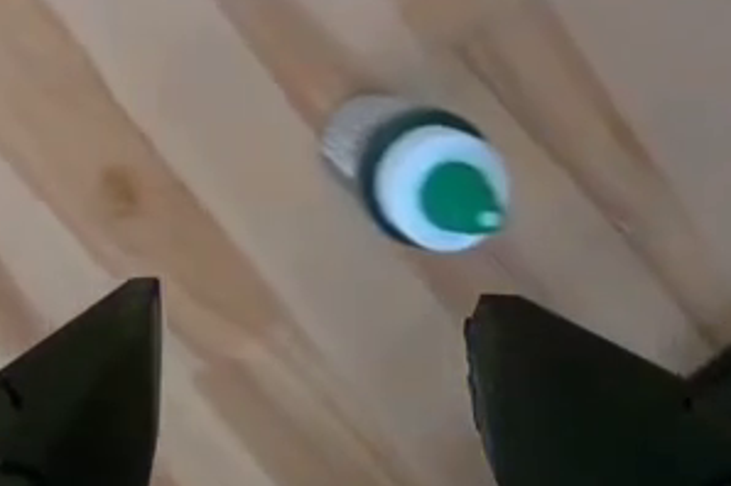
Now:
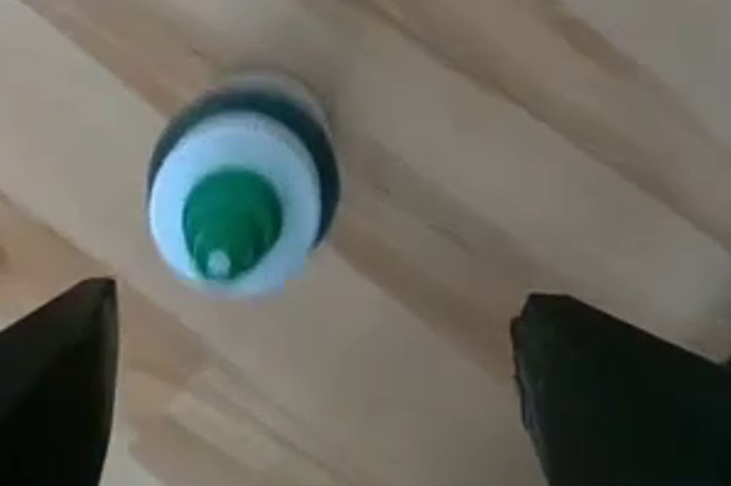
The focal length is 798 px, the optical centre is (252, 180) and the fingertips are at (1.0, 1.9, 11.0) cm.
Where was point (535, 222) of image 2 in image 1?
[554, 259]
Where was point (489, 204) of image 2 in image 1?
[525, 238]
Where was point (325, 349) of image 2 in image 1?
[373, 325]
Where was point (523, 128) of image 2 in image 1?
[564, 188]
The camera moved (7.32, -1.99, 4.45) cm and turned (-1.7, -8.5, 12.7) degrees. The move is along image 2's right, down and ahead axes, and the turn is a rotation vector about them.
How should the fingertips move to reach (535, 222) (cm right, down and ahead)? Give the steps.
In image 1: (554, 259)
Lens distortion: small
Corrected for the turn = (554, 259) rotated by (1.7, 8.5, -12.7) degrees = (705, 153)
Parallax in x = 705 - 535 = 170 px
Pixels from centre = 705 - 252 = 453 px
Depth = (focal length * move right - pixels from centre * move ahead) / parallax = (798 * 7.32 - 453 * 4.45) / 170 = (5841.36 - 2015.85) / 170 = 3825.51 / 170 = 22.5 cm
Right of the camera = (x - centre x) * depth / focal length = (535 - 252) * 22.5 / 798 = 8.0 cm
Down from the camera = (y - centre y) * depth / focal length = (222 - 180) * 22.5 / 798 = 1.2 cm
From the fingertips = (right, down, depth) - fingertips = (8.0, 1.2, 22.5) - (1.0, 1.9, 11.0) = (7.0, -0.7, 11.5) cm
Between the fingers? no
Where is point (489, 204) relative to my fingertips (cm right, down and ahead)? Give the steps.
In image 1: (525, 238)
Lens distortion: small
Corrected for the turn = (525, 238) rotated by (1.7, 8.5, -12.7) degrees = (668, 138)
Parallax in x = 668 - 489 = 179 px
Pixels from centre = 668 - 252 = 416 px
Depth = (focal length * move right - pixels from centre * move ahead) / parallax = (798 * 7.32 - 416 * 4.45) / 179 = (5841.36 - 1851.2) / 179 = 3990.16 / 179 = 22.3 cm
Right of the camera = (x - centre x) * depth / focal length = (489 - 252) * 22.3 / 798 = 6.6 cm
Down from the camera = (y - centre y) * depth / focal length = (204 - 180) * 22.3 / 798 = 0.7 cm
From the fingertips = (right, down, depth) - fingertips = (6.6, 0.7, 22.3) - (1.0, 1.9, 11.0) = (5.6, -1.2, 11.3) cm
Between the fingers? no
